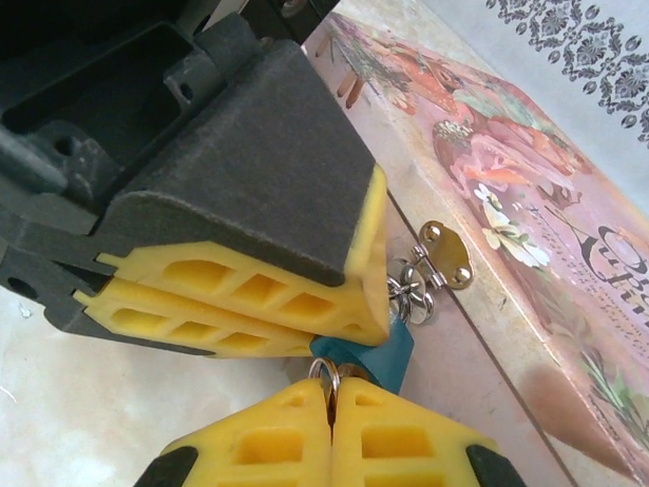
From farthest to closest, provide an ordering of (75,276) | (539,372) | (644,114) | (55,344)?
(644,114)
(55,344)
(539,372)
(75,276)

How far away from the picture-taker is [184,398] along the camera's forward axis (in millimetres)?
168

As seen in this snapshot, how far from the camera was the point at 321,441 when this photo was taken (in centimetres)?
6.5

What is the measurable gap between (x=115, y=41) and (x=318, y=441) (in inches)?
2.73

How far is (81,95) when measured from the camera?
0.060 meters

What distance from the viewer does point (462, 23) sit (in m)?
0.590

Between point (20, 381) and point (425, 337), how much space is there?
0.485 feet

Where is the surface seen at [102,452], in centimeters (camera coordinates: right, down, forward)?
(-8.0, 7.6, 14.8)

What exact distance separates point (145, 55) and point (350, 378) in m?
0.074

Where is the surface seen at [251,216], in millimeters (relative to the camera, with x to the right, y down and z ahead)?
(-11, -4, 60)

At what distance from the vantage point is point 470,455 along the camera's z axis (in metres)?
0.061

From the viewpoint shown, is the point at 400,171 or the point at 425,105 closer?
the point at 400,171

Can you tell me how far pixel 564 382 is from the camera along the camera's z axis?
0.104 m

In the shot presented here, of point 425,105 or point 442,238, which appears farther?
point 425,105

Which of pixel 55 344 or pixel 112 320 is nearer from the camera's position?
pixel 112 320

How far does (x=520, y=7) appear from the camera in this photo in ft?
1.727

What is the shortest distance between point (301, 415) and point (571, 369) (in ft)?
0.249

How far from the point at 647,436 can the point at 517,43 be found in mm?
557

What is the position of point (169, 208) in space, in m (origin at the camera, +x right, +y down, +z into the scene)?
(-0.020, -0.005, 0.053)

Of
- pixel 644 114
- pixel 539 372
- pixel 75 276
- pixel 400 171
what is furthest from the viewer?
pixel 644 114

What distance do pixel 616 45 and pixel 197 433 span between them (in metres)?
0.579

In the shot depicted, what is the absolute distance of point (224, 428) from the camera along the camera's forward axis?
6.9cm

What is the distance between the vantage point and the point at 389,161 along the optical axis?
14.7cm
